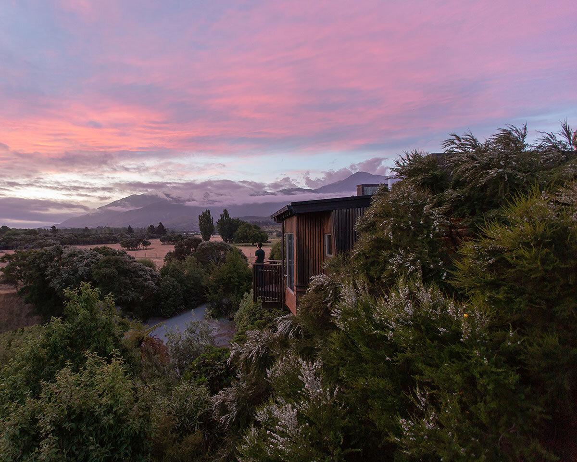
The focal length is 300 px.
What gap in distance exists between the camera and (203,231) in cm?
5556

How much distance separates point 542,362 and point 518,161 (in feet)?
8.36

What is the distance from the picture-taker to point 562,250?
2443 millimetres

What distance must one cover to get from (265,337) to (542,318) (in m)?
4.74

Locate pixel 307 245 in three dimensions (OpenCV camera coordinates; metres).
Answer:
(0.63, 0.48, 9.76)

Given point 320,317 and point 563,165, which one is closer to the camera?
point 563,165

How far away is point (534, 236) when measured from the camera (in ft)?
8.29

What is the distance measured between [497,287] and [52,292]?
24.5m

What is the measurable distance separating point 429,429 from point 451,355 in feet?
2.13

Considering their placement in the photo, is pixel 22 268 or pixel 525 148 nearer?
pixel 525 148

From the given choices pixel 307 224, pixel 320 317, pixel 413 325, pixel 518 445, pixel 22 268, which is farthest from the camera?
pixel 22 268

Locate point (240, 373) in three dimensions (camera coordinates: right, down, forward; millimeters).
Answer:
(-1078, 3169, 6711)

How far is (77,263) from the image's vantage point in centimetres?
1962

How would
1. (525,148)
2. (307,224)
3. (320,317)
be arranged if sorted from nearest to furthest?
(525,148), (320,317), (307,224)

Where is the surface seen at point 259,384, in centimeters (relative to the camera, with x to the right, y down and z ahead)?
(-54, 288, 565)

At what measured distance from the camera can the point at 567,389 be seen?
2223 millimetres

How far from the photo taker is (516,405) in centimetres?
230

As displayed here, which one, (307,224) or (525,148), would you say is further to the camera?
(307,224)

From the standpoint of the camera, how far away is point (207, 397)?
22.4ft

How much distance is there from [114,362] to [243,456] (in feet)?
7.44

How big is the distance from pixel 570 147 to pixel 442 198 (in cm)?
150

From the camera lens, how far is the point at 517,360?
8.25 ft

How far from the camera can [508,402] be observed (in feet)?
7.59
